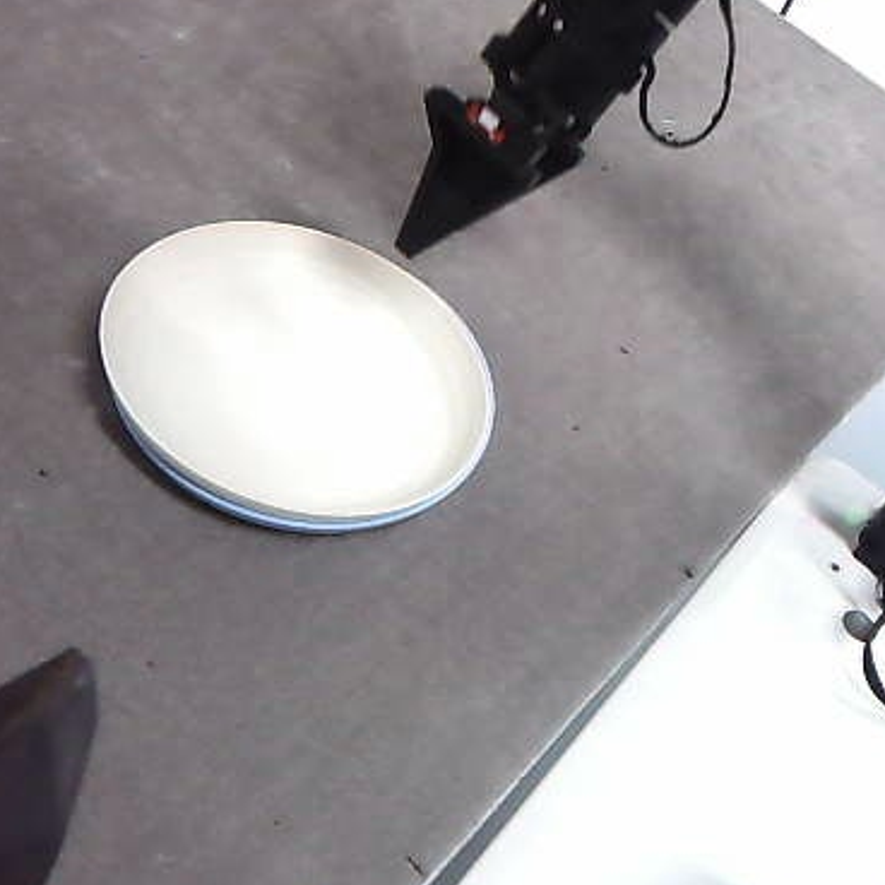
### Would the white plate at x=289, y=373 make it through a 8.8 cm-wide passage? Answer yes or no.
No

